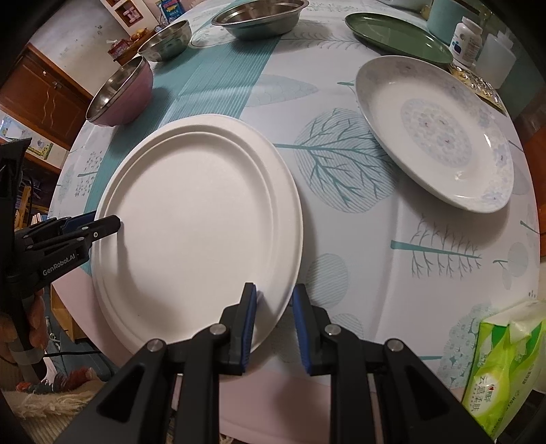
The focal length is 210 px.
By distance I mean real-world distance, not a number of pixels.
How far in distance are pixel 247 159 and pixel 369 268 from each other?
0.392 feet

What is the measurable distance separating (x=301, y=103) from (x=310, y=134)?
41 millimetres

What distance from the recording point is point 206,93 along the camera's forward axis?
199 millimetres

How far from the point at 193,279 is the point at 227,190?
75 millimetres

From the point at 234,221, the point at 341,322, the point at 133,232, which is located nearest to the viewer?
the point at 341,322

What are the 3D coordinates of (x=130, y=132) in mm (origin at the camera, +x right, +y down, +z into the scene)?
(-207, -149, 221)

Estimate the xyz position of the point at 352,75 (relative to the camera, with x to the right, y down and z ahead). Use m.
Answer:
(0.086, -0.176, 0.167)

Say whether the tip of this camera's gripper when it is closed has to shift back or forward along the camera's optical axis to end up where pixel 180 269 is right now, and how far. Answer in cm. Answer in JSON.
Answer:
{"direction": "forward", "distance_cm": 2.8}

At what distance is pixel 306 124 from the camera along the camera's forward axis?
16.4 centimetres

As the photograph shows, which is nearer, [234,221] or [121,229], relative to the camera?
[234,221]

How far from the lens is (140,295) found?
159 millimetres

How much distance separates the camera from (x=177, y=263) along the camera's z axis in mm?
158

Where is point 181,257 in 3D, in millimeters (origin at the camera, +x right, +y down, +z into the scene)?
(-76, 18, 158)

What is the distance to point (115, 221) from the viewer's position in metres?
0.168

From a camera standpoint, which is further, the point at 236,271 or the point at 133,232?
the point at 133,232

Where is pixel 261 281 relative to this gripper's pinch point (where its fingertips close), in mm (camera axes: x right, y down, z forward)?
(-9, -7, 3)

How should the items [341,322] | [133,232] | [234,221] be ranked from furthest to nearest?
[133,232] > [234,221] > [341,322]

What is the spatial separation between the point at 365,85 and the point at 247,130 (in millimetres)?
118

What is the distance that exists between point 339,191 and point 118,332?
0.234 metres

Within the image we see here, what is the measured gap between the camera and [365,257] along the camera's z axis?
135 mm

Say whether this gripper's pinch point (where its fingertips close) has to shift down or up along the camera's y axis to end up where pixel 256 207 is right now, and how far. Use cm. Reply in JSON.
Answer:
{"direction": "up", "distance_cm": 5.7}

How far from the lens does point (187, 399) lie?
4.3 cm

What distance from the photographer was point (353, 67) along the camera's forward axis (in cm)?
16.9

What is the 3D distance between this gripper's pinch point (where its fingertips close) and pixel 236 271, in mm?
34

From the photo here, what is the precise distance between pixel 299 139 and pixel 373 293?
0.440 feet

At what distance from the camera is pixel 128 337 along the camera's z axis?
0.461 feet

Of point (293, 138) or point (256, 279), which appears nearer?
point (256, 279)
